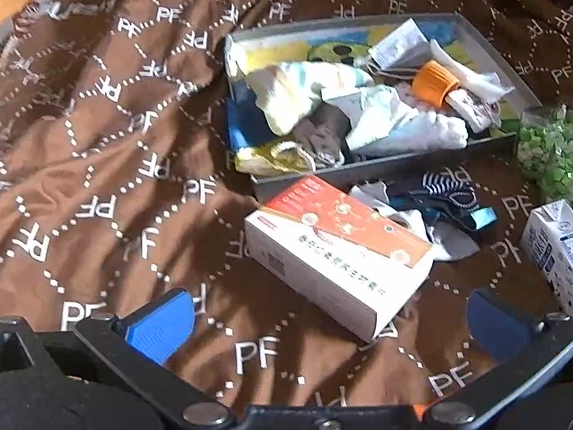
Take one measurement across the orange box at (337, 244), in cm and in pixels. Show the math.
True size: about 8.7 cm
Edge pixels: (301, 294), (366, 206)
Size in the image = sqrt((366 - 301)^2 + (294 - 206)^2) = 109 px
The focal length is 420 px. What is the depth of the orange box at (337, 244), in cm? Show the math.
Distance from the camera = focal length * true size / size in the image = 420 * 8.7 / 109 = 33.5 cm
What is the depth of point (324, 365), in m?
0.28
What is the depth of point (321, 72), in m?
0.44
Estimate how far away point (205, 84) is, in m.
0.48
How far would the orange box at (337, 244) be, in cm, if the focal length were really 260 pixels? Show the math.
Distance from the camera = focal length * true size / size in the image = 260 * 8.7 / 109 = 20.8 cm
